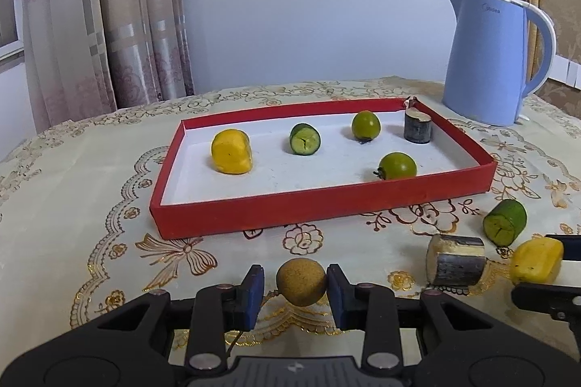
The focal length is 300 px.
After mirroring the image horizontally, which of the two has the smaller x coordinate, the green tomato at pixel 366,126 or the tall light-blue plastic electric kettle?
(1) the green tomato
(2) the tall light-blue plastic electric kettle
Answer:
2
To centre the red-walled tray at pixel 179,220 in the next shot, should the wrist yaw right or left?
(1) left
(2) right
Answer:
1
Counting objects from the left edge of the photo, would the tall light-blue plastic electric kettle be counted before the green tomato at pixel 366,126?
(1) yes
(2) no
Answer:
2
